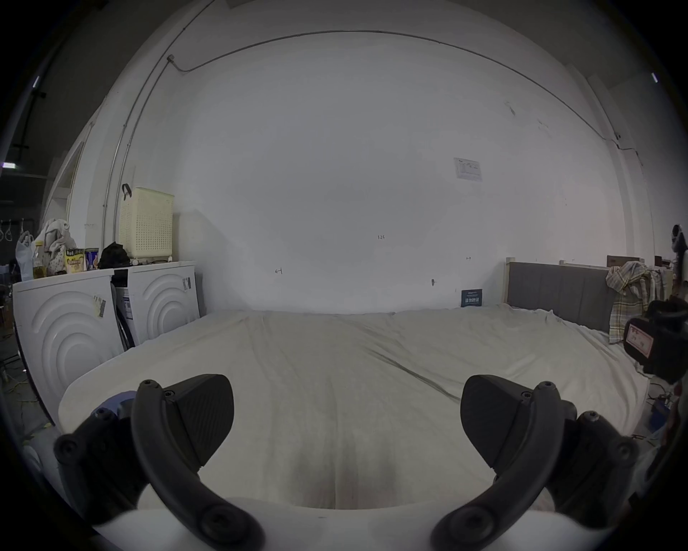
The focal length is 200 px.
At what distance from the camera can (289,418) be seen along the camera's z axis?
0.354 m

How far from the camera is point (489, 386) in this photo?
0.201 feet

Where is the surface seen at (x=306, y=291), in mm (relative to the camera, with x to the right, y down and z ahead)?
(-233, 96, 1250)

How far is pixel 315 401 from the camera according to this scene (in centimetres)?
41.7

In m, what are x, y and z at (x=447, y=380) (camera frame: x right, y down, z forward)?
(0.277, 0.282, 0.462)

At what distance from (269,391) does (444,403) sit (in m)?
0.428

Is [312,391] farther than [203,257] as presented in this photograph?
No

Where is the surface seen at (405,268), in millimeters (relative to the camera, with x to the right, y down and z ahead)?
(373, -46, 1223)

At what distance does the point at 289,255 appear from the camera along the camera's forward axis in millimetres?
1234

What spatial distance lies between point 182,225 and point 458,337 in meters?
1.910

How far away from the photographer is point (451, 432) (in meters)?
0.290

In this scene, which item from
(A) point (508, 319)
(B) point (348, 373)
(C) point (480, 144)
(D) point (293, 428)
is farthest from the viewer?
(C) point (480, 144)

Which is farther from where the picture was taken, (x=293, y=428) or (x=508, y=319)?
(x=508, y=319)

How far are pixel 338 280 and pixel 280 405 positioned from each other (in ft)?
2.932

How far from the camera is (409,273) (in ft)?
4.018

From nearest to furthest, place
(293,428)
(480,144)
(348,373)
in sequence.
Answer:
(293,428) → (348,373) → (480,144)

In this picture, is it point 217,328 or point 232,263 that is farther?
point 232,263

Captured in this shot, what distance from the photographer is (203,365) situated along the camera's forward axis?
1.688 feet

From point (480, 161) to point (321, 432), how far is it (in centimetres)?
175.5

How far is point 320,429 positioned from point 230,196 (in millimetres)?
1430

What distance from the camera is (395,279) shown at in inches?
48.42

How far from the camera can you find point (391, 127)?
1.137m

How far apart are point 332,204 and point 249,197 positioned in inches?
22.12
